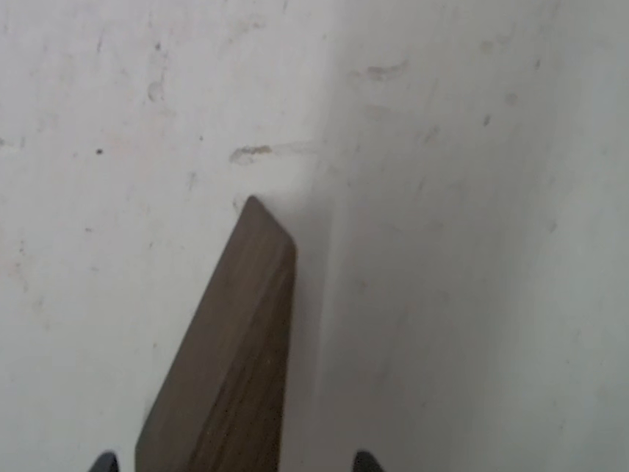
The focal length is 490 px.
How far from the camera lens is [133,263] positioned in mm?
97

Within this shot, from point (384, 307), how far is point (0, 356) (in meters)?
0.084

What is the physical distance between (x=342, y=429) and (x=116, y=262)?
0.068 meters

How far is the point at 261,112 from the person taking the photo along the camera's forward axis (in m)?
0.097

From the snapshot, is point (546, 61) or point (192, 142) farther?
point (546, 61)

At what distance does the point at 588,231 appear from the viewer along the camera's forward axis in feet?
0.443

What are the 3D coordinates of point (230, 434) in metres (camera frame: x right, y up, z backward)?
(-0.015, -0.030, -0.083)

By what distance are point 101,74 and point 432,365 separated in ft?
0.326

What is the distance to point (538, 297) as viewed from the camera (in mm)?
136

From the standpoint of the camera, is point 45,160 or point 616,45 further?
point 616,45

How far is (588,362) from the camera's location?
0.487 feet

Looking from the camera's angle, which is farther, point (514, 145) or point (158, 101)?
point (514, 145)

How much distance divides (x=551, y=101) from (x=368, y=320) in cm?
6.2

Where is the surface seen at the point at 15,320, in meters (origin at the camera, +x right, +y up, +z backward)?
(-0.060, -0.016, -0.092)

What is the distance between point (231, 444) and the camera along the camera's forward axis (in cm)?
8.4

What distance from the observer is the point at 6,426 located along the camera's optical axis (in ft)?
0.320

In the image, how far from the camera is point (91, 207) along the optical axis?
0.091 m

